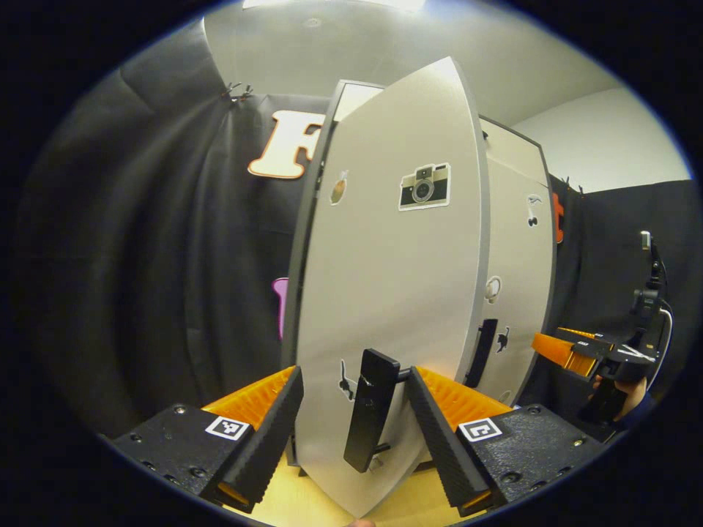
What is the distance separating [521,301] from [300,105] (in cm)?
90.5

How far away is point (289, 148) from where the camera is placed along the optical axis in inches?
24.86

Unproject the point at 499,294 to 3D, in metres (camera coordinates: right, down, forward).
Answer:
(0.245, 0.058, 0.329)

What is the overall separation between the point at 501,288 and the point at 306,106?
83.9cm

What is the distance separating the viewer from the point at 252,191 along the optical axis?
629 mm

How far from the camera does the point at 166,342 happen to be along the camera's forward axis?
463mm

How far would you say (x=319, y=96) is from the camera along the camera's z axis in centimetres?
63.7

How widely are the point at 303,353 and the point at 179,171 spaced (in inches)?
24.36

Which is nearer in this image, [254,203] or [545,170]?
[545,170]

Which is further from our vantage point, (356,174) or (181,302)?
(181,302)

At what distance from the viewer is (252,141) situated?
2.025 ft

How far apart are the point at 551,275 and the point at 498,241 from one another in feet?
0.61

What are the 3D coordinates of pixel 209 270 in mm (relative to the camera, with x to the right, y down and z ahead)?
(-413, 21, 594)

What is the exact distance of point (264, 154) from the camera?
62.1cm

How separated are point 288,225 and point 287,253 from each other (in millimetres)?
93

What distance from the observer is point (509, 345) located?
1.085 ft

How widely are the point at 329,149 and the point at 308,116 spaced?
19.05 inches

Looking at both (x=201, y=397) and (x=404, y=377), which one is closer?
(x=404, y=377)

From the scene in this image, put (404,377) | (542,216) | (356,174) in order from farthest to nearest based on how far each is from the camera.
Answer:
1. (542,216)
2. (356,174)
3. (404,377)

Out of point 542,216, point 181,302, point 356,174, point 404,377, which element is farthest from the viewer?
point 181,302

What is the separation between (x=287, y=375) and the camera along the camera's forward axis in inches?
4.83

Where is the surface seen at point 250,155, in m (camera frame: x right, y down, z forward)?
(-0.323, -0.388, 0.619)

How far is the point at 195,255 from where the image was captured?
568 mm
